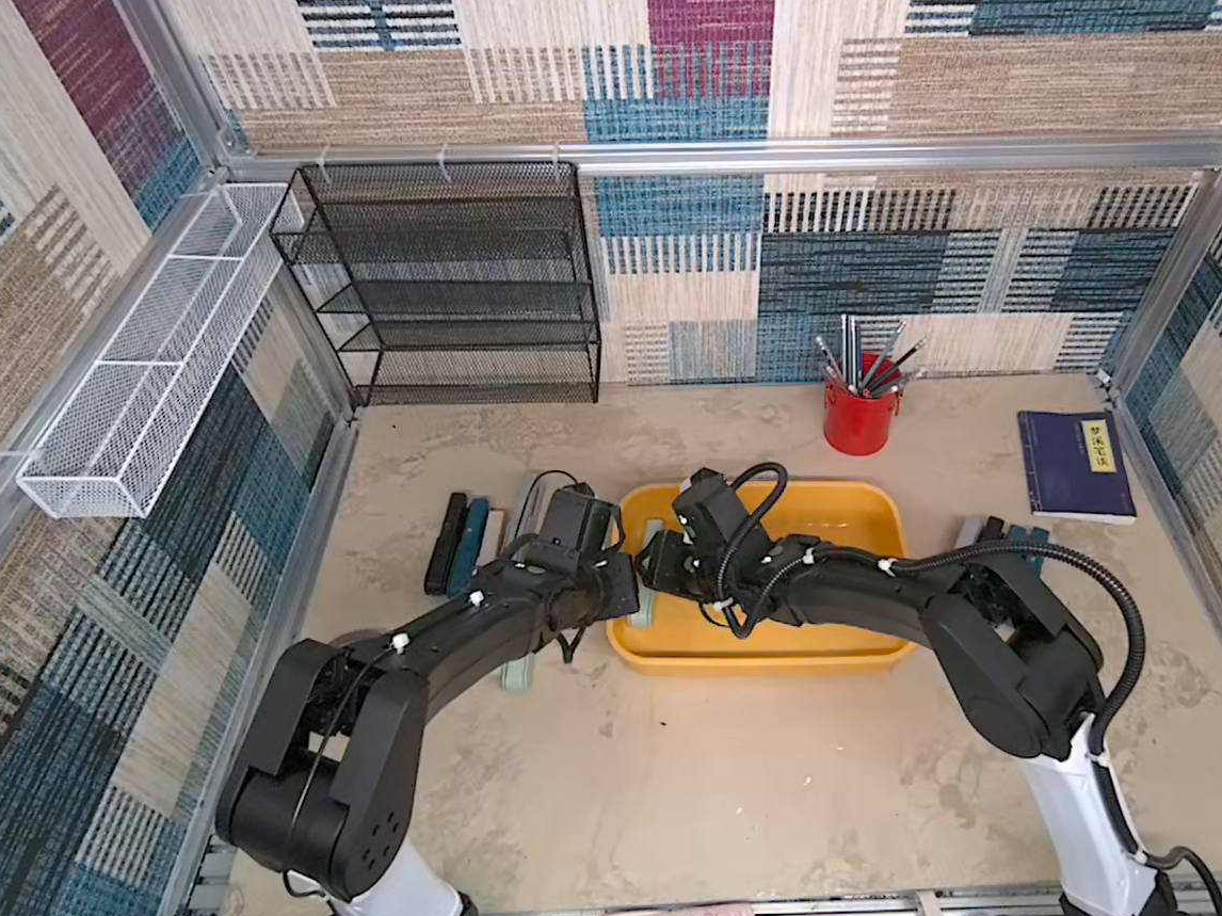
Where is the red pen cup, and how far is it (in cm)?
(855, 423), 111.5 cm
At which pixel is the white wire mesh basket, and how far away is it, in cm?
(102, 453), 71.1 cm
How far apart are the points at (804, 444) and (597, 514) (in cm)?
47.9
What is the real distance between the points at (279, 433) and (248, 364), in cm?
11.3
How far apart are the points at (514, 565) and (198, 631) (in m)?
0.457
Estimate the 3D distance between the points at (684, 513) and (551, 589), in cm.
17.4
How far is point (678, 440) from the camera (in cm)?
116.8
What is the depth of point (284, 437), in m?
1.103
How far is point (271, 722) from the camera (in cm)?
47.6
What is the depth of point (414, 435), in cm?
118.9
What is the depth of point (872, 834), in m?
0.829
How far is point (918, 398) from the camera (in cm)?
121.9
